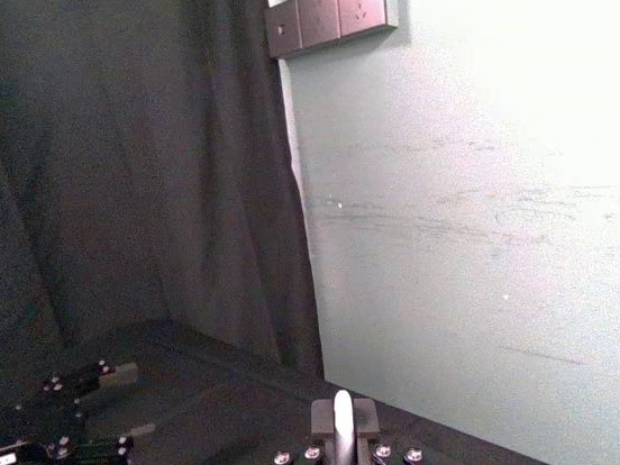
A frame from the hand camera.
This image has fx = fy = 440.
At what distance from the camera does the surface at 424,54 appear? Measure in centimetres. Roughly is fine.
=> 70 centimetres
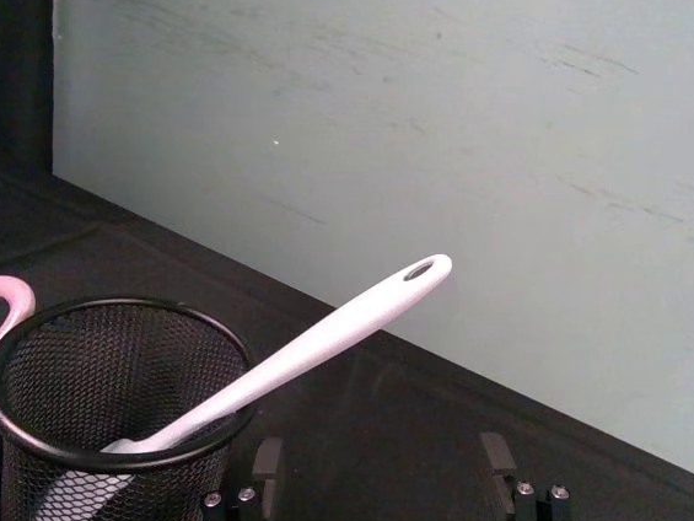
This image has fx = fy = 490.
At what distance from the camera does the surface at 284,139 appear? Measure in centimetres. Roughly is fine.
=> 73 centimetres
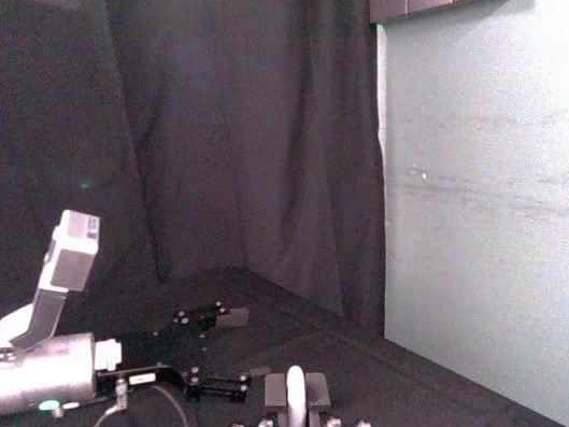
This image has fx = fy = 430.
At what distance from the camera does the surface at 158,394 appear? Measure in centimetres. Roughly is fine.
=> 50 centimetres
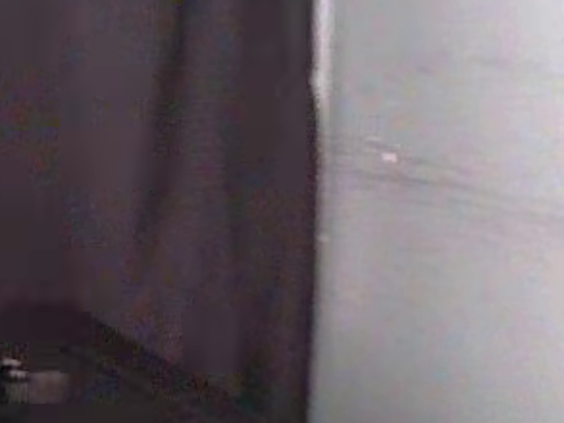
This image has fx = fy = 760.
At what distance from the camera does the surface at 443,216 appear? Measure in centimetres. Roughly is fine.
=> 86 centimetres
